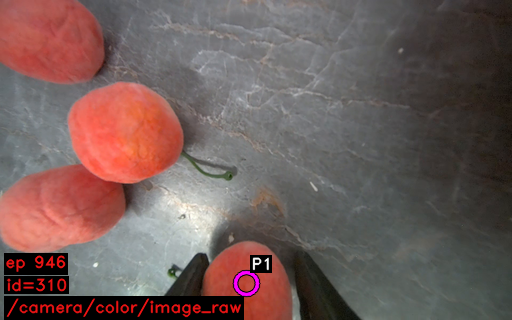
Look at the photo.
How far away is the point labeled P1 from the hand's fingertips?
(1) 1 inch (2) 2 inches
(1)
